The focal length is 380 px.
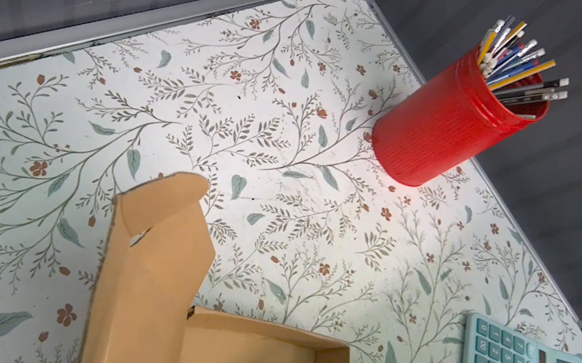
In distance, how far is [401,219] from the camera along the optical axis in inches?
21.25

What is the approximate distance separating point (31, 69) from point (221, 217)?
0.800ft

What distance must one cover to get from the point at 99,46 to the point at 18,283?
0.257 meters

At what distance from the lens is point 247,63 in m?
0.504

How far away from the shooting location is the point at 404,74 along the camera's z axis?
663 millimetres

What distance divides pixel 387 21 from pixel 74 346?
69.4 centimetres

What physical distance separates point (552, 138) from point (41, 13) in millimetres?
712

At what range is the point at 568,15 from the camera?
608 mm

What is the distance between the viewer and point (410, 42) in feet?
2.486

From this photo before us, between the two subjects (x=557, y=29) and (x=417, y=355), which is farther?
(x=557, y=29)

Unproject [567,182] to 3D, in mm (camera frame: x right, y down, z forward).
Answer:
(397, 6, 668)

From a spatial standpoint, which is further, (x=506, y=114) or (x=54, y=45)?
(x=506, y=114)

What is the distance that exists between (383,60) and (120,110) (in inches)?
16.76

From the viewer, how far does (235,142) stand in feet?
1.471

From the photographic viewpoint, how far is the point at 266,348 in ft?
1.213

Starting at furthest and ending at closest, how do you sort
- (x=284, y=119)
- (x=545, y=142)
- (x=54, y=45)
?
(x=545, y=142)
(x=284, y=119)
(x=54, y=45)

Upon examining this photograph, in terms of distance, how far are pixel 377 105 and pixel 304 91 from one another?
0.403ft

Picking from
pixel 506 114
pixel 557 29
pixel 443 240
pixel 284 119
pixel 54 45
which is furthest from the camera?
pixel 557 29

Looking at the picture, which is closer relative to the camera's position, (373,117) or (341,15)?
(373,117)

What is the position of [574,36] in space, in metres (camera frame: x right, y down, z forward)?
(0.360, -0.174, 0.612)

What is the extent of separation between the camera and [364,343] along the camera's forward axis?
1.430 feet

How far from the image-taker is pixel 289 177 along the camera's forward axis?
1.542ft

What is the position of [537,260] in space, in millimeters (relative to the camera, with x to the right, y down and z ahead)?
(383, 124, 700)
